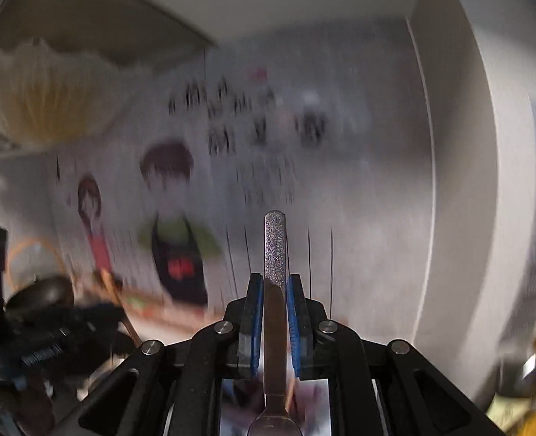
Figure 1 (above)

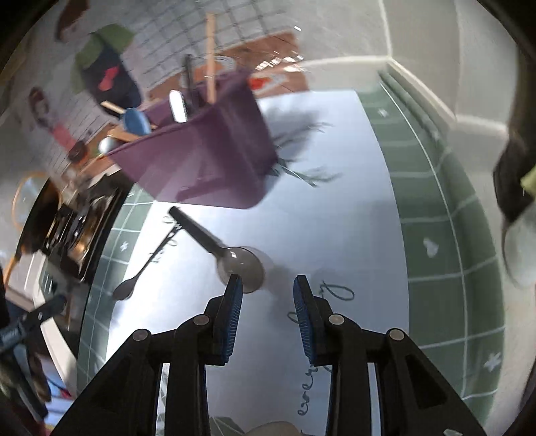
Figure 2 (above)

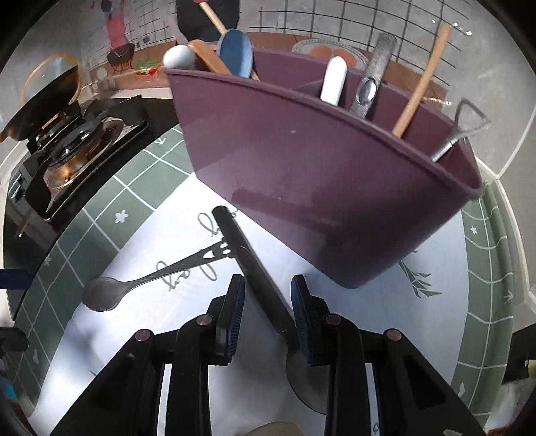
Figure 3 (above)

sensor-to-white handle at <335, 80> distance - 10 centimetres
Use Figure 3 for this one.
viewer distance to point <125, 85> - 40 centimetres
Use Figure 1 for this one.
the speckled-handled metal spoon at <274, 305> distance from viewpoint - 11 centimetres
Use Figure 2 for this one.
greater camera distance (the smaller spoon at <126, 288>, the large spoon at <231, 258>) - The smaller spoon
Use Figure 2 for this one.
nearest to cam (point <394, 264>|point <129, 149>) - Point <394, 264>
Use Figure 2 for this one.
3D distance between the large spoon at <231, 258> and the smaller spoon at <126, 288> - 15 centimetres
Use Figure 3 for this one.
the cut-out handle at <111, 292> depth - 12 centimetres
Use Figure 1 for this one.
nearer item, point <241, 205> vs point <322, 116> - Point <322, 116>
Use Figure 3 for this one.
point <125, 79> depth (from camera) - 38 centimetres
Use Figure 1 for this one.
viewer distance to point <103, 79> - 37 centimetres
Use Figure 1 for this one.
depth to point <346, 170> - 37 centimetres
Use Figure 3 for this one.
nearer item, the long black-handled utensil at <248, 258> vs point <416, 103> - Point <416, 103>
